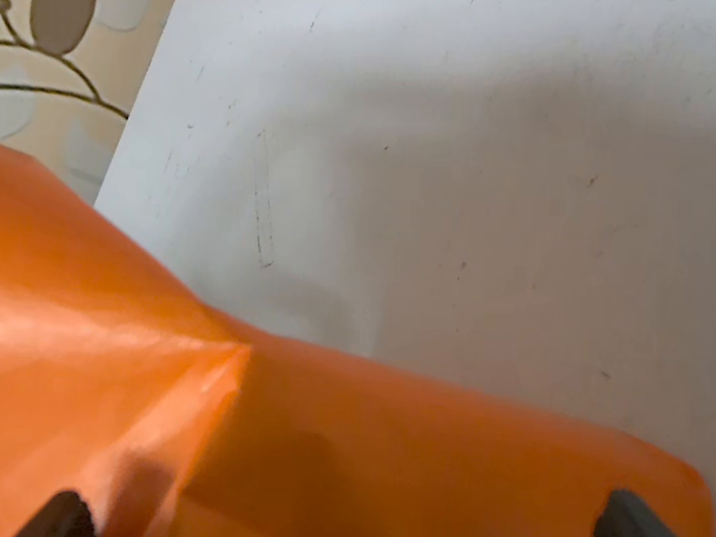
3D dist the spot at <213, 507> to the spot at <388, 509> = 1.1 in
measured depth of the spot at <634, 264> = 7.5 in
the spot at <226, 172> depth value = 16.0 in
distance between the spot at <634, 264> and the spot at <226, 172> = 10.7 in
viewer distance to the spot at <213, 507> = 3.4 in
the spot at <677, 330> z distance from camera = 7.0 in
